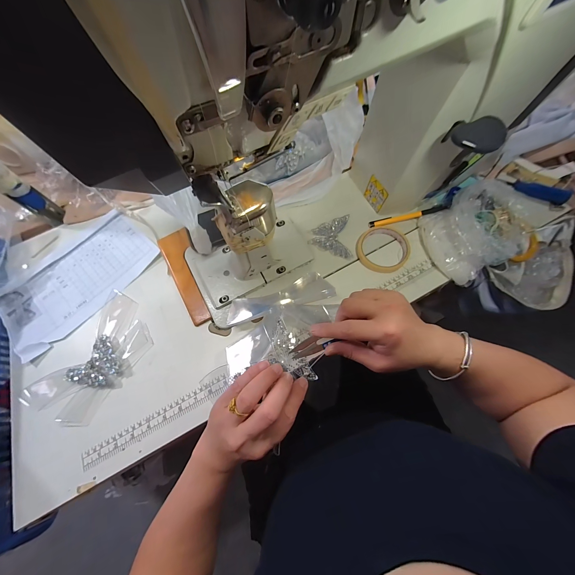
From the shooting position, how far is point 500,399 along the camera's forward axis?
287 mm

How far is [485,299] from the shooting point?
0.491 m

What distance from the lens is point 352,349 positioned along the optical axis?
0.853ft

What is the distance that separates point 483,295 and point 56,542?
1645 millimetres

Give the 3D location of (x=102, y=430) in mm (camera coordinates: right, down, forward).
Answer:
(-281, 217, 373)

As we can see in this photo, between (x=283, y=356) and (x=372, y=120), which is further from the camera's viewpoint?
(x=372, y=120)

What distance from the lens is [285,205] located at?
478mm

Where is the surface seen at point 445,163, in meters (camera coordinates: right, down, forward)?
(0.241, -0.190, 0.375)

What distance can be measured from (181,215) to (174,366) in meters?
0.247

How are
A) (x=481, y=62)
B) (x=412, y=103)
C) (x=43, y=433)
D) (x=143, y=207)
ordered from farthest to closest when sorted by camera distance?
(x=143, y=207)
(x=43, y=433)
(x=412, y=103)
(x=481, y=62)

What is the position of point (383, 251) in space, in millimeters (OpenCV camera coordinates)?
(184, -68, 469)

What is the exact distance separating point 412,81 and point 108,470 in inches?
25.95

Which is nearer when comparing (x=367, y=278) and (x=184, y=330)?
(x=184, y=330)

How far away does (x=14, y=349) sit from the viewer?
1.415ft

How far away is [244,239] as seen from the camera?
1.038 feet

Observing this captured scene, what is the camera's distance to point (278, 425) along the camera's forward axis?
232 millimetres

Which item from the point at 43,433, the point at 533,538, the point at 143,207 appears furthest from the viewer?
the point at 143,207

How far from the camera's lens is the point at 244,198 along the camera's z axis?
0.291 metres

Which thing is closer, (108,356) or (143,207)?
(108,356)

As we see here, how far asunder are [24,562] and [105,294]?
1274 millimetres

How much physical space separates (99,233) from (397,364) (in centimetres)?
62.5

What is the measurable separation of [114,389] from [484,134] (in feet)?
2.035

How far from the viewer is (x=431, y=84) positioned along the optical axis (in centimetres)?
27.9
